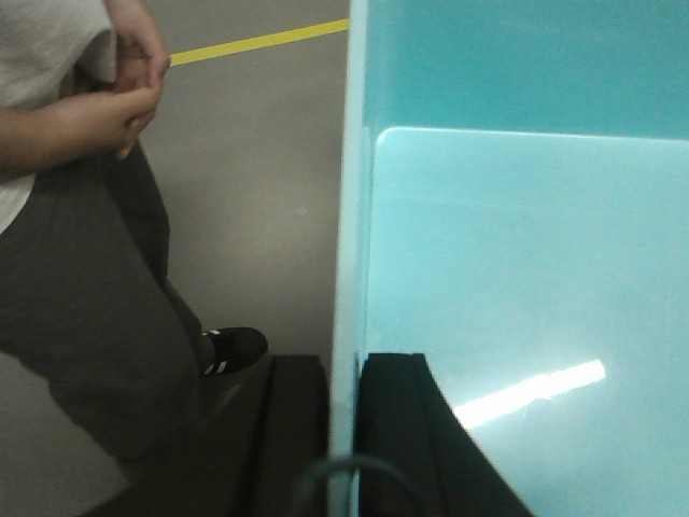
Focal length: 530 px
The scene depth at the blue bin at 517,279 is 21.5 cm.
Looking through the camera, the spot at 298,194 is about 130.7 cm away.
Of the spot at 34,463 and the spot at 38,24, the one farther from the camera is the spot at 34,463.
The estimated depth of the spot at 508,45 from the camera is 22.1 cm.
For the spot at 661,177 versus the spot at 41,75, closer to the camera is the spot at 661,177.
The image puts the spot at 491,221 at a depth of 22.0 cm.
